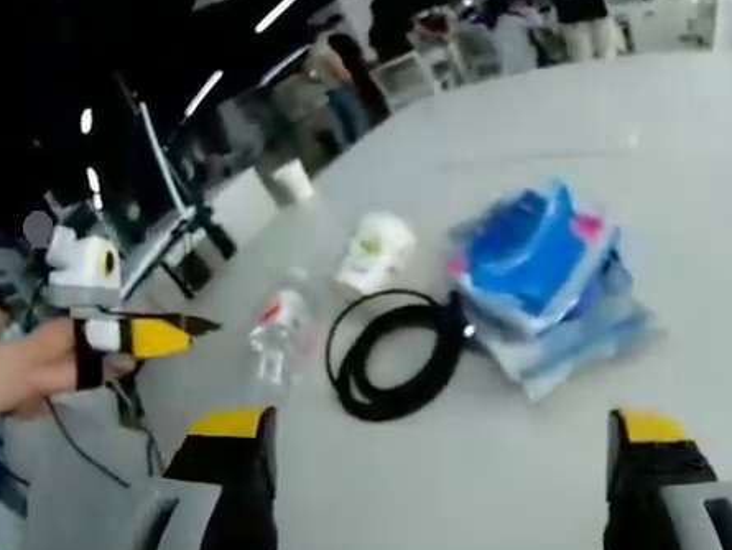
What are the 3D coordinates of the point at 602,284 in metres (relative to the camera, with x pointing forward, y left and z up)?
(0.207, -0.167, -0.008)

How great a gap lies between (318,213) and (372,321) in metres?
0.392

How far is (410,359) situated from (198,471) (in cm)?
21.2

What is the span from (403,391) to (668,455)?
0.648 ft

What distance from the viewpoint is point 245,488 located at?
0.072 metres

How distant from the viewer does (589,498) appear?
4.91 inches

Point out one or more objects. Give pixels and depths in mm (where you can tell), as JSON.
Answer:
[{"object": "coiled cable", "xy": [393, 349]}, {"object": "tipped cup", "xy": [377, 251], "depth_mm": 325}, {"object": "bottle", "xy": [280, 328], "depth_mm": 319}, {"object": "blue packets", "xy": [545, 274], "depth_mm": 228}]

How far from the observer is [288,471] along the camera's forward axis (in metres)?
0.247

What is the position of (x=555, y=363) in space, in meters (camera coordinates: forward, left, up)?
(0.173, -0.106, -0.052)

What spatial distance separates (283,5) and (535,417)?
496.6 centimetres

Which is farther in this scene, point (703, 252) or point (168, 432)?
point (168, 432)

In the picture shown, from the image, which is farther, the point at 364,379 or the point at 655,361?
the point at 364,379

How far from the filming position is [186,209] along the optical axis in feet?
2.041

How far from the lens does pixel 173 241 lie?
604 millimetres

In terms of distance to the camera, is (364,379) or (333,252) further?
(333,252)

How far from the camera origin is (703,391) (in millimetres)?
117

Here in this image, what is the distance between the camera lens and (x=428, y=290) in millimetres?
322

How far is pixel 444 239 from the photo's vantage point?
370 mm
